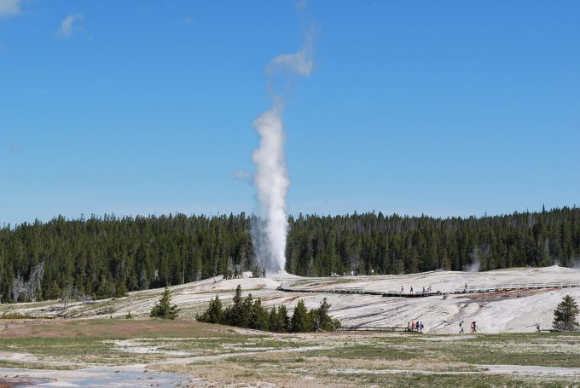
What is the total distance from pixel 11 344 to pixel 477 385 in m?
40.3

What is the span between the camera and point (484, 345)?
58.1 m

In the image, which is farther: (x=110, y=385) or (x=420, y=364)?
(x=420, y=364)

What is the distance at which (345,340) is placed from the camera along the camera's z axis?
66625mm

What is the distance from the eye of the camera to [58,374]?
39.7 meters

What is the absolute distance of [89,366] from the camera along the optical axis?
146ft

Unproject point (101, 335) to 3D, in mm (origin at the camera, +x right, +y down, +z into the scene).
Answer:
(-17728, 13286, 68188)

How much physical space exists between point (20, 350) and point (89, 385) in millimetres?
22319

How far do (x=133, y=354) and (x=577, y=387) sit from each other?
106 ft

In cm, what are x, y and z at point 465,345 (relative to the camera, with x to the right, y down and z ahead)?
(1404, 1216, 5819)

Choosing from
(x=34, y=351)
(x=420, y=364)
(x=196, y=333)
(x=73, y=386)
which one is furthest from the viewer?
(x=196, y=333)

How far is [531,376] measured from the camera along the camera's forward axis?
117 ft

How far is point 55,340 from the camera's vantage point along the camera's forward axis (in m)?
63.3

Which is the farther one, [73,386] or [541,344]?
[541,344]

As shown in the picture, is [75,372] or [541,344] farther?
[541,344]

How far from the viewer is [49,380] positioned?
37.1 meters

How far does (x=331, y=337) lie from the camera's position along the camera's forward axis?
7019 cm

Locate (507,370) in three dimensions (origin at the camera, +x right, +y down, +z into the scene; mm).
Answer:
(11921, 9658, 39750)

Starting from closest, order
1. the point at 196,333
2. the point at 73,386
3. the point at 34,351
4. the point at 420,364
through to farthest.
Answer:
the point at 73,386
the point at 420,364
the point at 34,351
the point at 196,333

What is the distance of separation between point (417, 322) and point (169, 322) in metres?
26.8

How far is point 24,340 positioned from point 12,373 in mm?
23698

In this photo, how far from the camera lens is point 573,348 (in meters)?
51.9

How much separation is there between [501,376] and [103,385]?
64.7 ft
